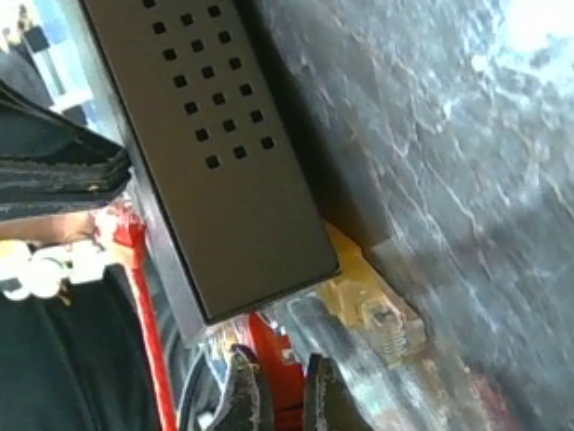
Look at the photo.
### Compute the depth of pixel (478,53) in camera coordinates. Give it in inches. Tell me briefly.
That's 3.0in.

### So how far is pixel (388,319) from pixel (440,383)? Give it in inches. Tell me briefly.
About 0.6in.

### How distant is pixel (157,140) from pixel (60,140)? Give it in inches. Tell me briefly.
My estimate is 2.1in.

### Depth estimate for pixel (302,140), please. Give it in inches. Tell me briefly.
I'd estimate 5.8in.

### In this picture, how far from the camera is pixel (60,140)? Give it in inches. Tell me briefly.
6.8in from the camera.

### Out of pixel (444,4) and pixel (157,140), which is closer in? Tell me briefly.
That's pixel (444,4).

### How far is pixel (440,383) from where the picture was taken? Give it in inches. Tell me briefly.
Estimated at 5.2in.

